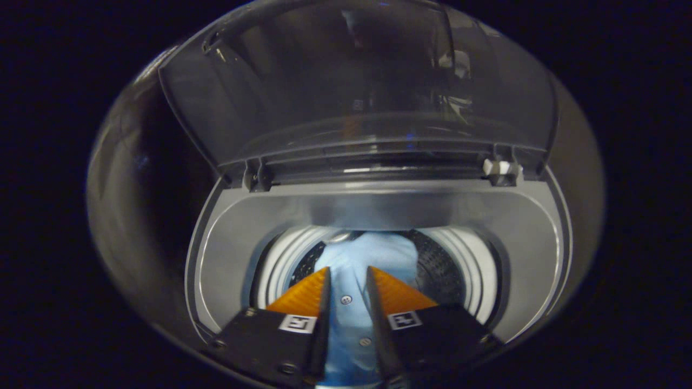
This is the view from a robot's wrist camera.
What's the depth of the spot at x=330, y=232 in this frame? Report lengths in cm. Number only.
18.5
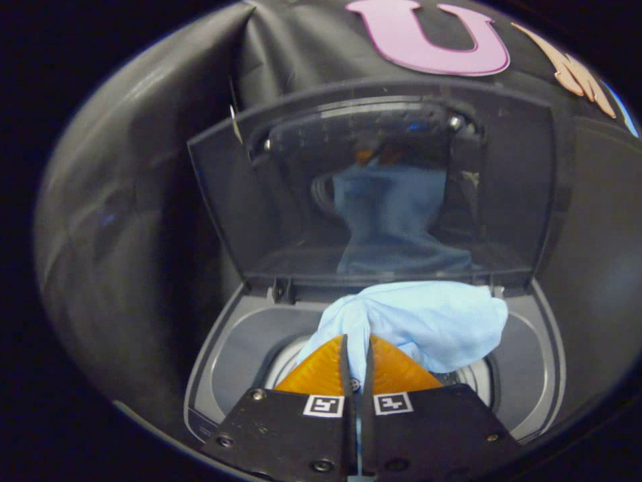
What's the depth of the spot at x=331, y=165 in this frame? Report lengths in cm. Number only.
18.5
